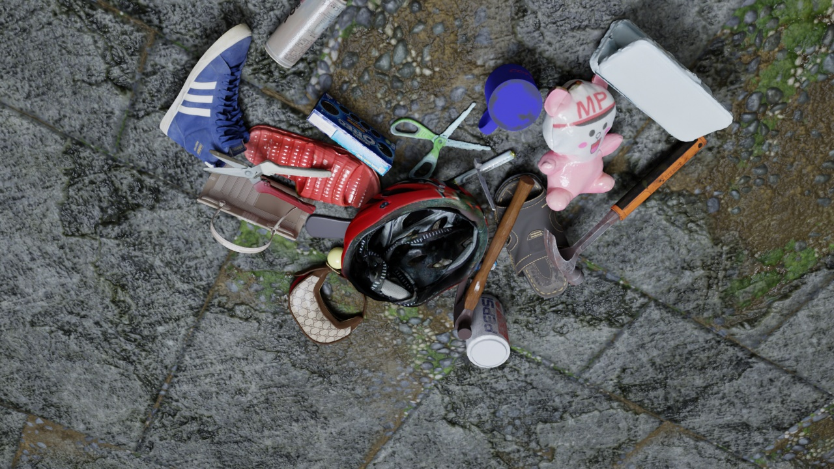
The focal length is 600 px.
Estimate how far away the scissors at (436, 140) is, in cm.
100.4
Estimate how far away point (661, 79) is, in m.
0.812
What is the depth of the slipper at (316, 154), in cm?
101.1
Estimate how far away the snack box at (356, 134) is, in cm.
96.1
